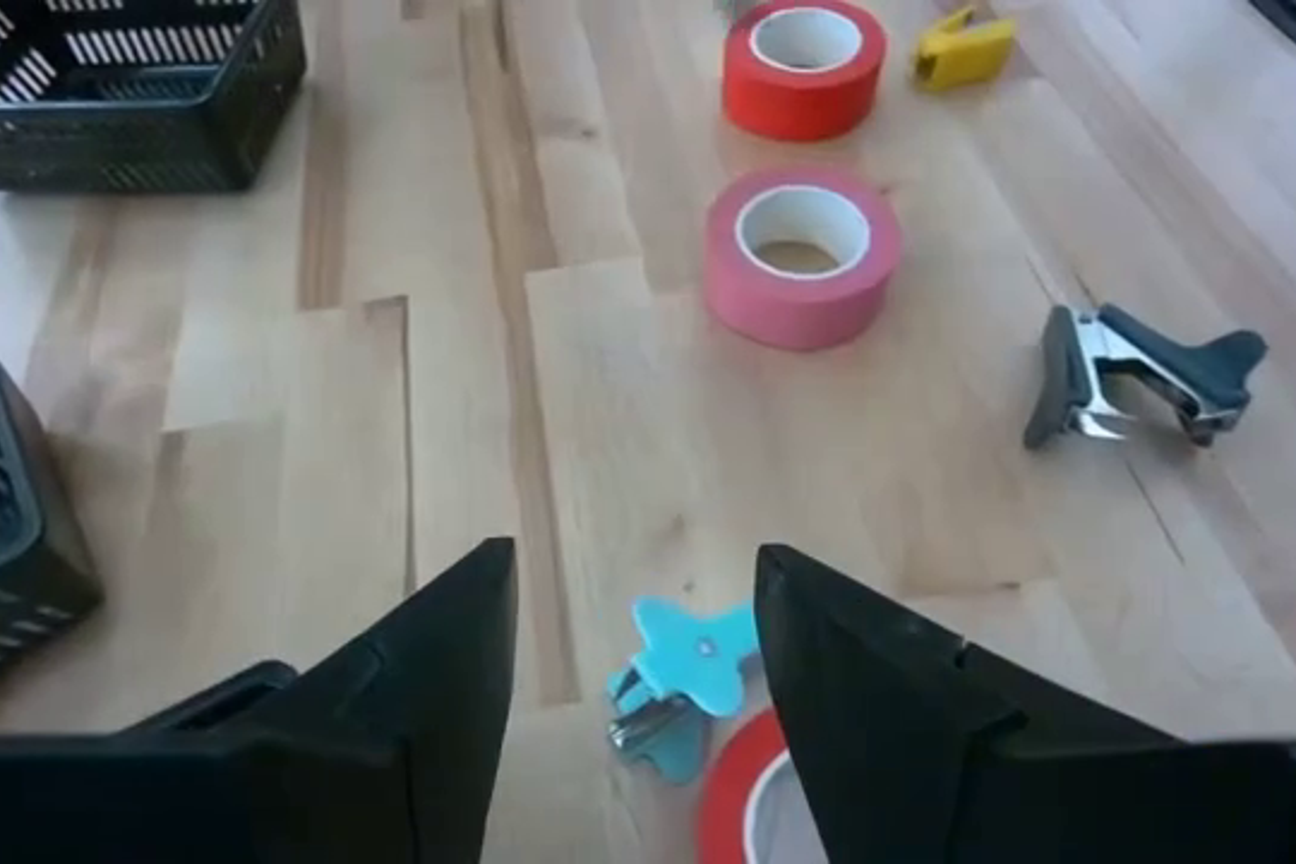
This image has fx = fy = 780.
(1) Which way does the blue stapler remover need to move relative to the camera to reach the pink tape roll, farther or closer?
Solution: farther
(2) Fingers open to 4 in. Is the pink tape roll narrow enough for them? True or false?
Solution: true
